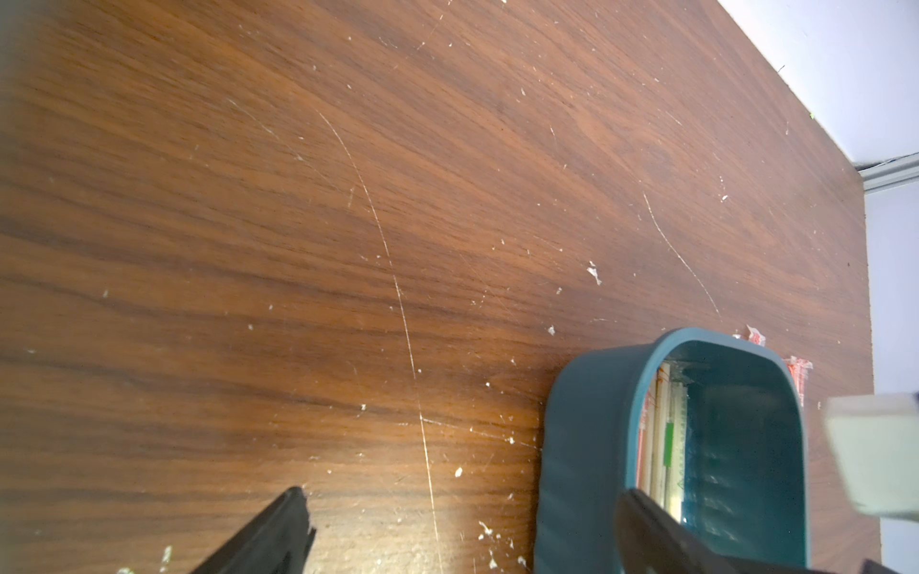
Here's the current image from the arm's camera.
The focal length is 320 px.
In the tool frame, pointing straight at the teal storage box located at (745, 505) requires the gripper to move down.
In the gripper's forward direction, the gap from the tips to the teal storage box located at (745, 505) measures 6.5 cm.
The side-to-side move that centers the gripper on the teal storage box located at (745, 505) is 17.8 cm to the right.
